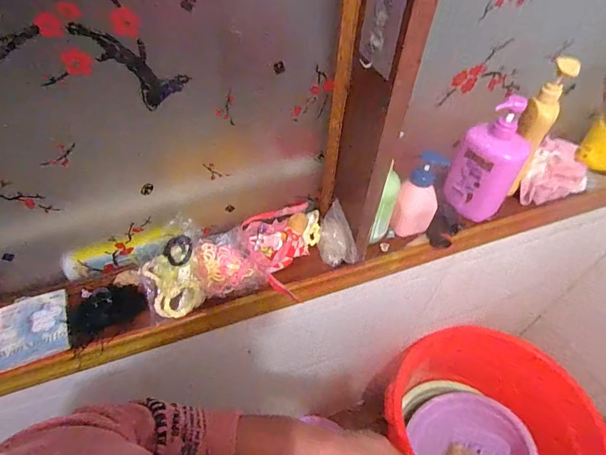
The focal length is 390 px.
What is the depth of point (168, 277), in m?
0.592
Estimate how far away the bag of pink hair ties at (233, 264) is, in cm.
65.6
